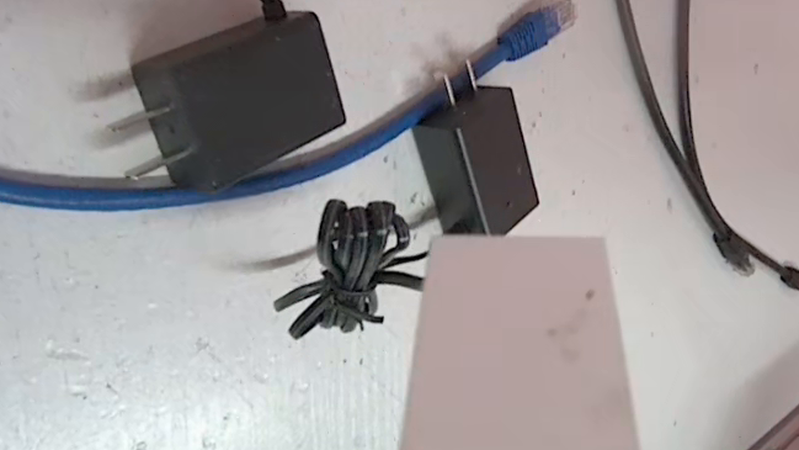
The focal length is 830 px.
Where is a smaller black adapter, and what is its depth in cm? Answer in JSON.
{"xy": [473, 141], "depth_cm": 30.6}
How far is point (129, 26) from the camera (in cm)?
22.9
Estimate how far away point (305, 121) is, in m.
0.247
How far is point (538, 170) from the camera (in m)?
0.374
